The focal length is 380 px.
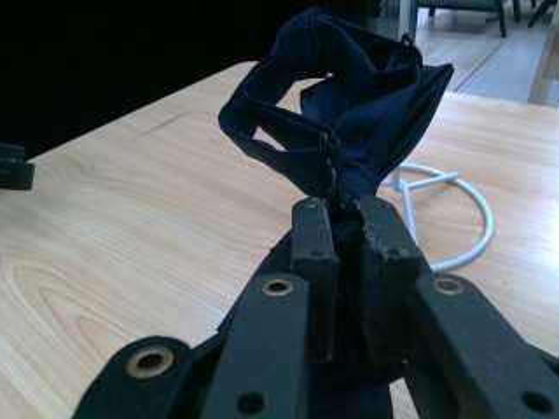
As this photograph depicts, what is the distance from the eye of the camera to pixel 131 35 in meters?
1.19

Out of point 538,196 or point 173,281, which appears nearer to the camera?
point 173,281

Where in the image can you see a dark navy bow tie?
(346, 105)

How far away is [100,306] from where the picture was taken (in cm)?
26.8

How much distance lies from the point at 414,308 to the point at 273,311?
2.8 cm

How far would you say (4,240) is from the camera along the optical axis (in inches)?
13.43

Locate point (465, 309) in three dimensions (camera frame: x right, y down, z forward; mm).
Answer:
(32, 17, 63)

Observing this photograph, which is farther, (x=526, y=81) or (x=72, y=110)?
(x=526, y=81)

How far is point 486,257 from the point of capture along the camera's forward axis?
0.837 ft

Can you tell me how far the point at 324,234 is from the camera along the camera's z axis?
0.09 meters

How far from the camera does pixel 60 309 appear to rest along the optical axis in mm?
270

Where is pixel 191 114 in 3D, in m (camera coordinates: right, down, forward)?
(-0.115, -0.125, 0.510)

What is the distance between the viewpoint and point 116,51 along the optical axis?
116.9 centimetres

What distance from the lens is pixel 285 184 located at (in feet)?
1.17

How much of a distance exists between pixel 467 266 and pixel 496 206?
7.6 cm

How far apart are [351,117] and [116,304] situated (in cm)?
21.7

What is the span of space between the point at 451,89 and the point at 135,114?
6.481ft

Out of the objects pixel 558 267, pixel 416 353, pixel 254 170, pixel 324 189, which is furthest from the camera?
pixel 254 170
